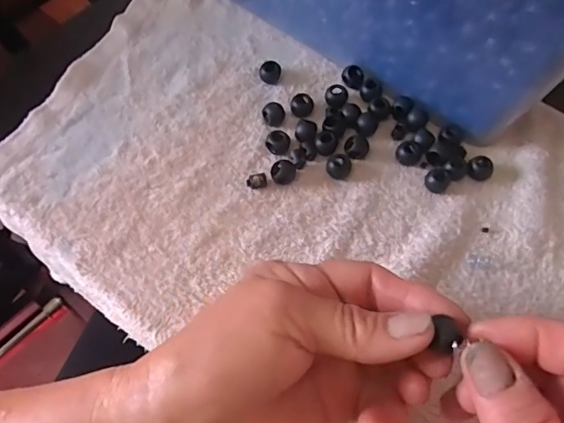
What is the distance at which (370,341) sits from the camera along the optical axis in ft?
0.63

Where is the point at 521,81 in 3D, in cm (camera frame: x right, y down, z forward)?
(13.0, -7.1, 26.9)

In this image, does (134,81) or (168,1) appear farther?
(168,1)

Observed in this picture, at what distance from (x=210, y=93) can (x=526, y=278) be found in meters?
0.23

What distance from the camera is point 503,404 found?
173 mm

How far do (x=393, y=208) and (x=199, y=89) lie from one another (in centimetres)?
15.5

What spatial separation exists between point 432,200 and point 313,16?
5.83 inches

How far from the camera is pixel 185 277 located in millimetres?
279

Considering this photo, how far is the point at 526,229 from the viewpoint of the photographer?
30.3 centimetres

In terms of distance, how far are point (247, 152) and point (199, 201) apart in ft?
0.16

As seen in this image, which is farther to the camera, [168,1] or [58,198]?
[168,1]

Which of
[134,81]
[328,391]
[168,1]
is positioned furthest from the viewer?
[168,1]

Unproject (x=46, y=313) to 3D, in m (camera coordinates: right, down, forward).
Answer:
(-0.338, 0.145, 0.697)

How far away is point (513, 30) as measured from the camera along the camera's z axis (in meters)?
0.25

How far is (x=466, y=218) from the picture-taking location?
30.4 cm

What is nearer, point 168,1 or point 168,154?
point 168,154

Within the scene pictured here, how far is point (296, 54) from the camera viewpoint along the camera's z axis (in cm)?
36.3

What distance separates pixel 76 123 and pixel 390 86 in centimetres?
21.3

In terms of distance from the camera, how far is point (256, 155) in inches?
12.55

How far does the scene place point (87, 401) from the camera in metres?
0.19

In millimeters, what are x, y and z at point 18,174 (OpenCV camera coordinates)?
(-163, -23, 301)

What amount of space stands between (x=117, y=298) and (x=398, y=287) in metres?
0.15

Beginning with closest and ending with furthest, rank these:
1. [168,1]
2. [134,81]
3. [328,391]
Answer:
1. [328,391]
2. [134,81]
3. [168,1]
